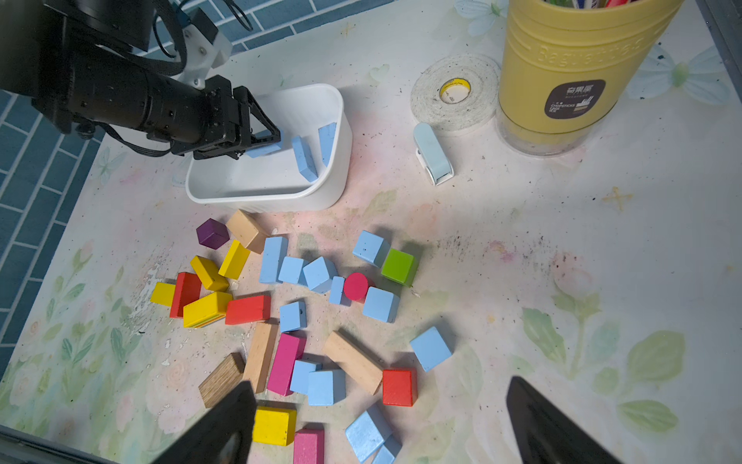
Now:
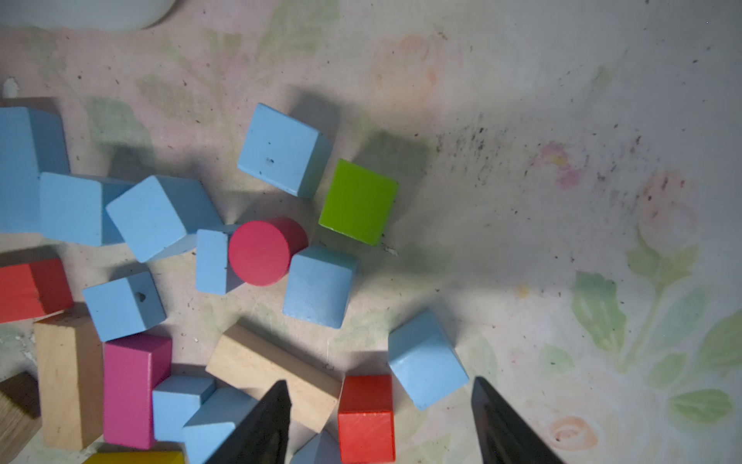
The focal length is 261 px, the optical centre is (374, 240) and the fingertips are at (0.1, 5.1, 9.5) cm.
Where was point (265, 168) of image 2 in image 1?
[362, 252]
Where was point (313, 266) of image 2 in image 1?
[378, 292]
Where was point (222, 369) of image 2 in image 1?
[329, 350]
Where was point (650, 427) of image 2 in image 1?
[609, 431]
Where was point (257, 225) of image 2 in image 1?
[357, 274]
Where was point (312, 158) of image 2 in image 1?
[380, 248]
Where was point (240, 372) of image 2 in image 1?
[337, 352]
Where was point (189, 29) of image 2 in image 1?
[340, 208]
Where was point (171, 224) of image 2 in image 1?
[324, 274]
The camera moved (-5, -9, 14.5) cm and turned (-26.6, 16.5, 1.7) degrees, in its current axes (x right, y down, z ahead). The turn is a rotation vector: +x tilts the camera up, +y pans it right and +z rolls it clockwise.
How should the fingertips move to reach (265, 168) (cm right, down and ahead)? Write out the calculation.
Match in image 1: (362, 252)
Lens distortion: small, but non-square pixels can throw off triangulation
Estimated depth ≈ 12.0 cm
Right of the camera ≈ -5.0 cm
Down from the camera ≈ -3.1 cm
Offset = (right, down, depth) − fingertips = (-5.0, -3.1, 12.0) − (0.1, 5.1, 9.5) = (-5.1, -8.2, 2.5) cm
Would closing now pinch that exact spot? no
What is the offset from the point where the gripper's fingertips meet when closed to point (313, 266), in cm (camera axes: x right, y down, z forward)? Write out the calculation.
Match in image 1: (378, 292)
Lens distortion: small
With the camera's turn undone = (378, 292) rotated by (26.6, -16.5, -1.7) degrees = (299, 168)
Disparity in y = 168 − 266 = -98 px
Pixels from centre = 168 − 240 = -72 px
Depth = (focal length × move down − pixels from centre × move ahead) ÷ disparity = (261 × (-9) − (-72) × 14.5) ÷ (-98) = (-2349 − (-1044)) ÷ (-98) = -1305 ÷ (-98) = 13.3 cm
Right of the camera = (x − centre x) × depth ÷ focal length = (313 − 374) × 13.3 ÷ 261 = -3.1 cm
Down from the camera = (y − centre y) × depth ÷ focal length = (266 − 240) × 13.3 ÷ 261 = 1.3 cm
Offset = (right, down, depth) − fingertips = (-3.1, 1.3, 13.3) − (0.1, 5.1, 9.5) = (-3.2, -3.8, 3.8) cm
Would closing now pinch that exact spot? no
